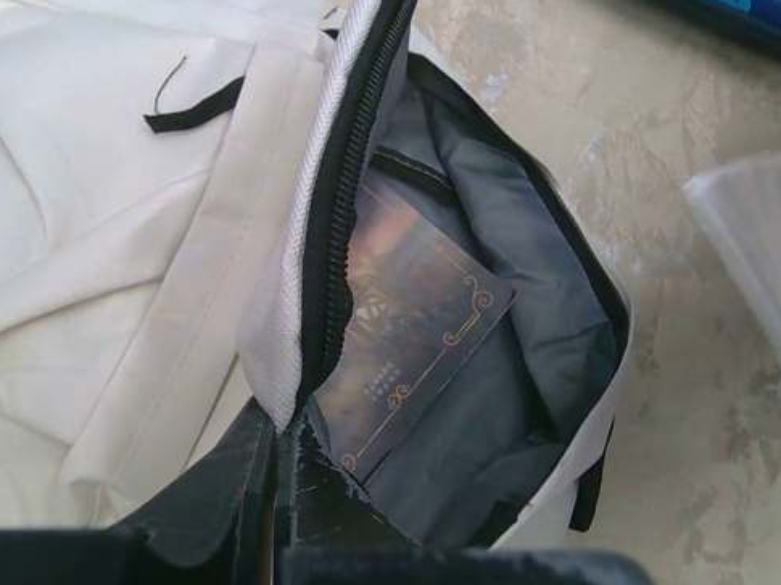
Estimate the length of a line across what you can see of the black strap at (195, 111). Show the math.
Actual size ≈ 4.3 cm
Endpoints: (151, 129), (238, 94)
Apparent size = √((238 − 151)² + (129 − 94)²) = 94 px
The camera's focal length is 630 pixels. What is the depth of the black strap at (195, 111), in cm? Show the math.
Distance from the camera = focal length × actual size ÷ apparent size = 630 × 4.3 ÷ 94 = 28.8 cm
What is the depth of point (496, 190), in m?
0.307
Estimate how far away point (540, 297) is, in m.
0.289
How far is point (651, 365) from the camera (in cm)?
33.3
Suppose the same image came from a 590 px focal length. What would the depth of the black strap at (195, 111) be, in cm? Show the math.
Distance from the camera = focal length × actual size ÷ apparent size = 590 × 4.3 ÷ 94 = 27.0 cm
